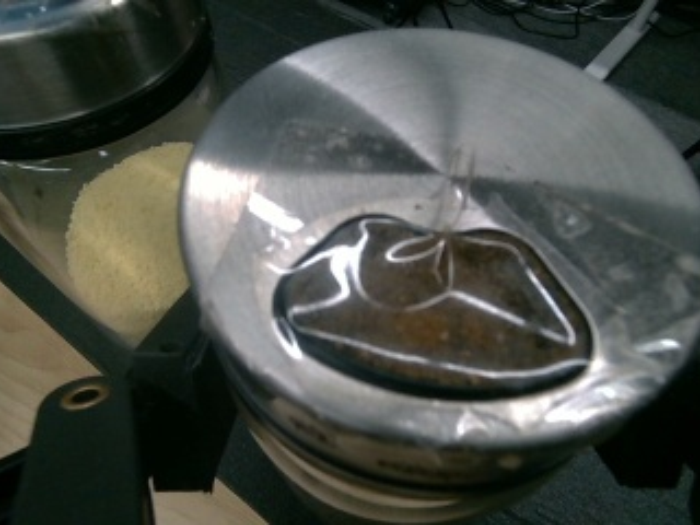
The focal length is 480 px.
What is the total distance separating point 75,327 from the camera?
39.7 cm

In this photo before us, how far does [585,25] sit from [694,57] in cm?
38.4

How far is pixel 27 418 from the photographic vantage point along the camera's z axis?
0.363 m

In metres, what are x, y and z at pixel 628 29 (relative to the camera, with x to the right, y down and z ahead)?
(0.998, -0.833, 1.685)

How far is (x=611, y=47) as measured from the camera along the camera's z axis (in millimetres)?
1658

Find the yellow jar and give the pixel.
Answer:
[123,235]

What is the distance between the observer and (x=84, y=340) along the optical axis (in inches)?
15.41

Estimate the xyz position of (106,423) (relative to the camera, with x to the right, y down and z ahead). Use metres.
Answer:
(-0.031, 0.021, 0.061)

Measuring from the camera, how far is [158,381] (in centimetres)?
7.2

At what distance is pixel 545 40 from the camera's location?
1698 millimetres

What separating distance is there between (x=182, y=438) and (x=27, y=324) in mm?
410

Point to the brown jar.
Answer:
(447,219)

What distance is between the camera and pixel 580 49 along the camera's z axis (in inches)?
65.58

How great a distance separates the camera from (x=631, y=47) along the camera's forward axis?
166.9 cm
